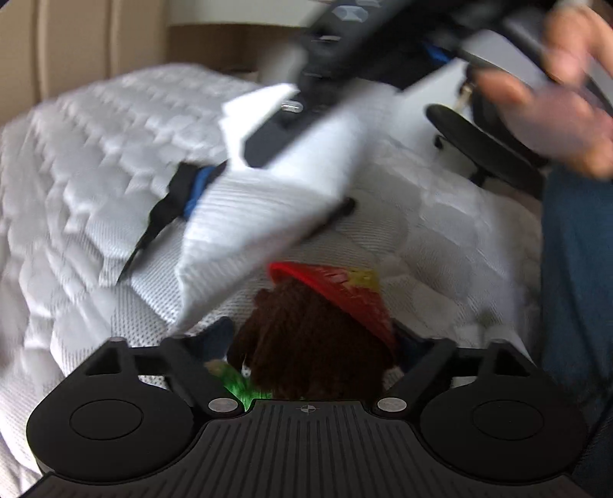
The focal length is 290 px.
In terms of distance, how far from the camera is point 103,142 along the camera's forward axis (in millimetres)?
255

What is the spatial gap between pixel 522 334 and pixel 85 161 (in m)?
0.45

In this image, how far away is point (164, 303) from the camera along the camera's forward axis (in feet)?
0.50

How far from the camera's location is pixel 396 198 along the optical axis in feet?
0.90

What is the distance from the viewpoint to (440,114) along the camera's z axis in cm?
72.7

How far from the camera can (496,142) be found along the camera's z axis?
2.573 feet

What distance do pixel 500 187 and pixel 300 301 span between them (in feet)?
3.28

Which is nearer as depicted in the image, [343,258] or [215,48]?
[343,258]

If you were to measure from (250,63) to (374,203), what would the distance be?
5.174 feet

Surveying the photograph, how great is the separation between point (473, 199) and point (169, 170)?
35.2cm

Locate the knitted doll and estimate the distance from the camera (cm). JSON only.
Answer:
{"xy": [310, 337], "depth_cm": 11.5}

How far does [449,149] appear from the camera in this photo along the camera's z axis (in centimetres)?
100.9

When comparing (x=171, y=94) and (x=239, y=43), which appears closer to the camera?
(x=171, y=94)

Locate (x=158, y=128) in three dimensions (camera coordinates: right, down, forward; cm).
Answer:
(-18.1, -15.4, 29.2)

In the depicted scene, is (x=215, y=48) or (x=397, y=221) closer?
(x=397, y=221)

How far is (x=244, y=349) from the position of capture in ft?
0.40

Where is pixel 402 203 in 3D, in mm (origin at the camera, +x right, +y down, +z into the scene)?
(95, -50, 270)

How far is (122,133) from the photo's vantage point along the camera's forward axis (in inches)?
10.81
